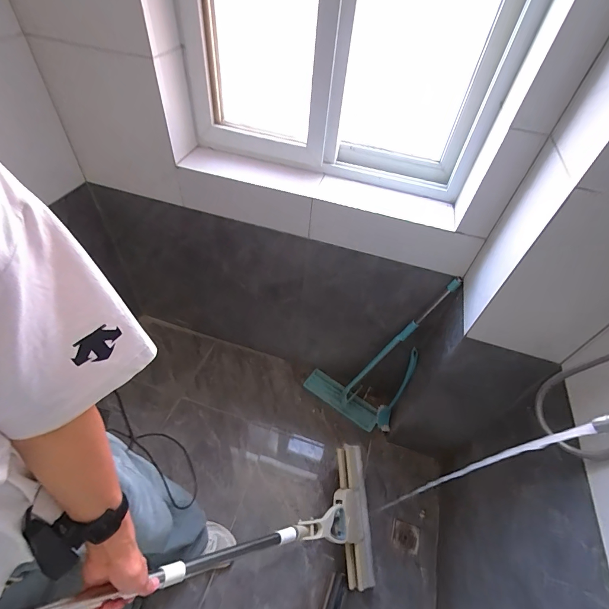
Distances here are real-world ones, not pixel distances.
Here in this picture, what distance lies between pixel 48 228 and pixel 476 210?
2.933 ft

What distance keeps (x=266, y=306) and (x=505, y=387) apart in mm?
803

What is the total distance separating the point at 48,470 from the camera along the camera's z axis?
363mm

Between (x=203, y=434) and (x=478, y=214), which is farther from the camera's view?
(x=203, y=434)

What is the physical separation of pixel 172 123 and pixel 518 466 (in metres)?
1.313

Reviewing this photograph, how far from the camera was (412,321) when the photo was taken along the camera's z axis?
1046 mm

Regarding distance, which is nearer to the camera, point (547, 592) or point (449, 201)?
point (547, 592)

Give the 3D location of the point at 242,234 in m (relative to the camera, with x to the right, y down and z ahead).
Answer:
(-0.194, -0.218, 1.051)

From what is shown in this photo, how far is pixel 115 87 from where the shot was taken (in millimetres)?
831

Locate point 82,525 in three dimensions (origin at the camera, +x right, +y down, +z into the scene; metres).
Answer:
(-0.264, 0.262, 0.402)

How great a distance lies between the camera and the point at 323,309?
1.199m

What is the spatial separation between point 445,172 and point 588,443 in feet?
2.305

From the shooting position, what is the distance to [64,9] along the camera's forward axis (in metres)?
0.747

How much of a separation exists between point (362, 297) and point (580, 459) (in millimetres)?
633

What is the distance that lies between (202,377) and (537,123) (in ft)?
4.322

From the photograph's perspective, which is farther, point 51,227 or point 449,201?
point 449,201

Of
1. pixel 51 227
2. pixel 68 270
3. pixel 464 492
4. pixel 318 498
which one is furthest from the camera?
pixel 318 498

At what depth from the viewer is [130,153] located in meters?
0.950

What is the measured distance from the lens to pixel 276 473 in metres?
1.212

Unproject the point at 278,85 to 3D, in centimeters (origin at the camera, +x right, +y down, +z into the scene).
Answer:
(-7.3, -60.8, 94.0)

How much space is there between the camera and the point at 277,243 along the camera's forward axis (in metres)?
1.034

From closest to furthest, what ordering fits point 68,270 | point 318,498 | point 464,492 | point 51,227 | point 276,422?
point 51,227, point 68,270, point 464,492, point 318,498, point 276,422

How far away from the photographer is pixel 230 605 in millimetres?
973
